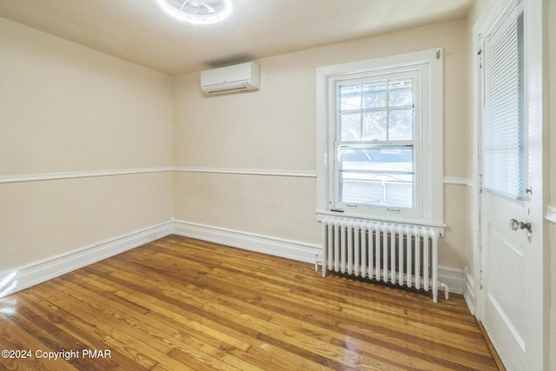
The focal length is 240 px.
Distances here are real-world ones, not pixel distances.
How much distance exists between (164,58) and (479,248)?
378 cm

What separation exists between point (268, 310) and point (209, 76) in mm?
2853

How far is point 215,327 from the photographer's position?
5.77 feet

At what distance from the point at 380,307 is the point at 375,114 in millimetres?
1817

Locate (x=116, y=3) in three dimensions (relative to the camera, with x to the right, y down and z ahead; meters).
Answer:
(-1.27, -1.44, 1.91)

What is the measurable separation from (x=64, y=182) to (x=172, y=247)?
1421mm

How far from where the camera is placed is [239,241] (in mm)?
3322

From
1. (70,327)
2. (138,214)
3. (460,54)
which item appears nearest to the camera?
(70,327)

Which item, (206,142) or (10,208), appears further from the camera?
(206,142)

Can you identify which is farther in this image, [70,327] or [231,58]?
[231,58]

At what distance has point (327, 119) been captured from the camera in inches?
105

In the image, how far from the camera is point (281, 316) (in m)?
1.88

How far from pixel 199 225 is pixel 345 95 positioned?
2.69 m

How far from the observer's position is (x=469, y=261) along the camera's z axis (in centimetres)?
209

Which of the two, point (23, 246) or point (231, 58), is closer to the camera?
point (23, 246)

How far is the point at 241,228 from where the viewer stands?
3.32m

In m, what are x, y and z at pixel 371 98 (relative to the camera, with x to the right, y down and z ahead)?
(0.97, -0.90, 2.51)

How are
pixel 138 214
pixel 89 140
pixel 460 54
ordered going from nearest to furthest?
pixel 460 54
pixel 89 140
pixel 138 214

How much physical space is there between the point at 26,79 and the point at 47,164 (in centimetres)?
81

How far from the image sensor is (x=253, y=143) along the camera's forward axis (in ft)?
10.3

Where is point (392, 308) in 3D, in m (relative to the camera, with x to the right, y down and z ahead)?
(0.94, 1.01, 1.99)

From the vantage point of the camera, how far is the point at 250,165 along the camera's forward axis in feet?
10.4

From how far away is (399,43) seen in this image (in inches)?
92.0
